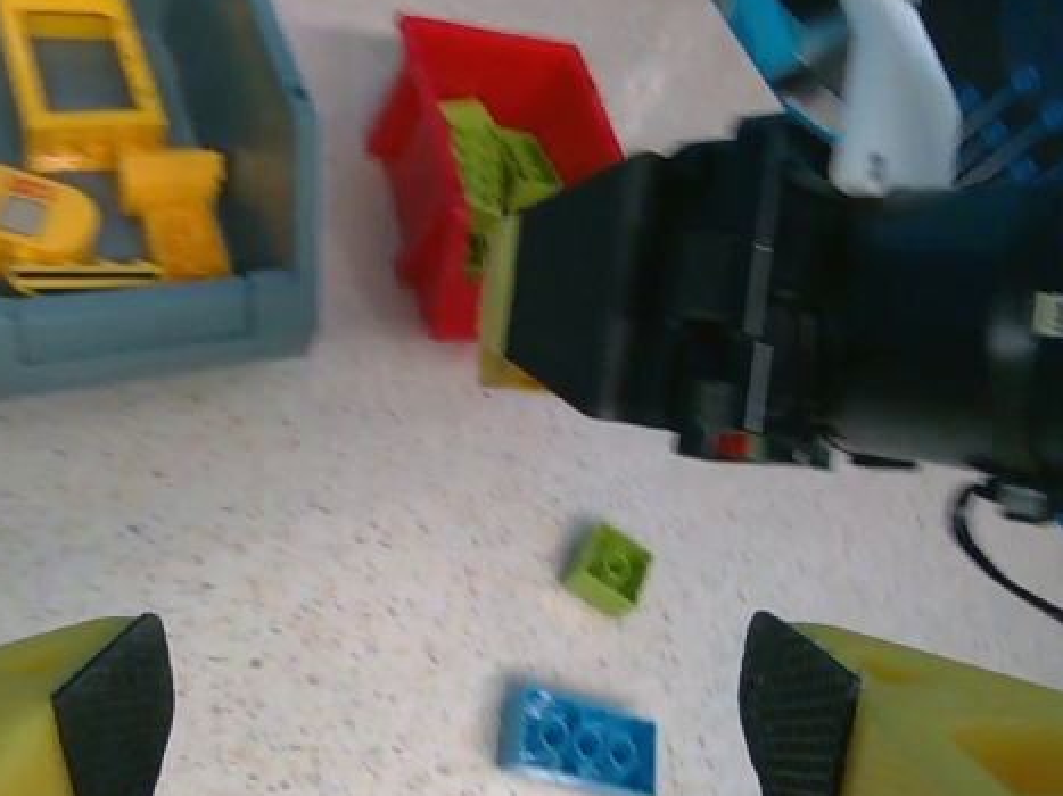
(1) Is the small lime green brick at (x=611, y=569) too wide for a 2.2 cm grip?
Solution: Yes
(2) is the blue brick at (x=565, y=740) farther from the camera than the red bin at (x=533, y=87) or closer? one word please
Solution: Closer
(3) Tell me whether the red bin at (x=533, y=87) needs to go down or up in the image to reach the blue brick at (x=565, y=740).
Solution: Down
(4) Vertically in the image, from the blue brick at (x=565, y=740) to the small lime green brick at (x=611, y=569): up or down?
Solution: Up
